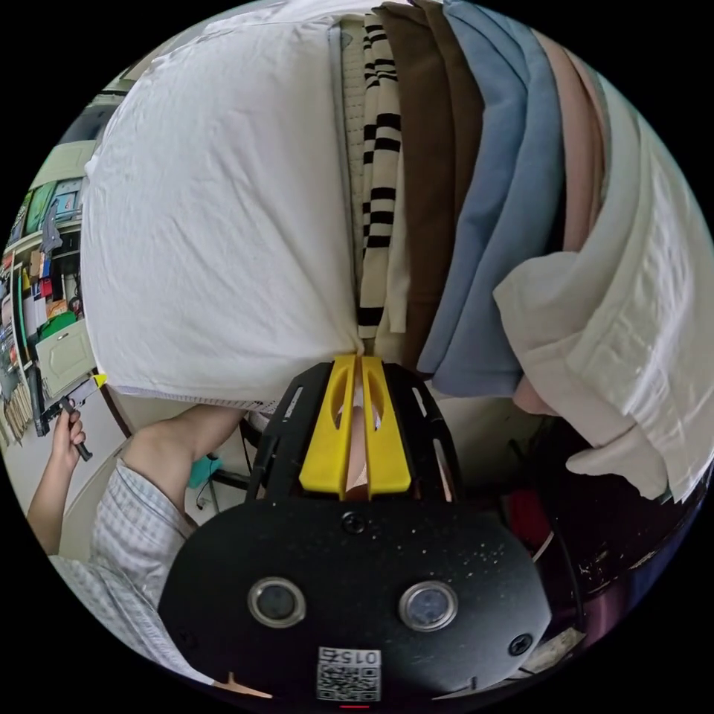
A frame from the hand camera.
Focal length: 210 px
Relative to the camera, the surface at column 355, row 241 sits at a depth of 0.18 meters.
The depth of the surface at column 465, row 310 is 0.13 meters.
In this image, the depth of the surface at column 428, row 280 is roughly 0.16 meters.
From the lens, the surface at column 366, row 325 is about 0.20 meters away.
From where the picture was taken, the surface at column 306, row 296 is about 0.17 meters away.
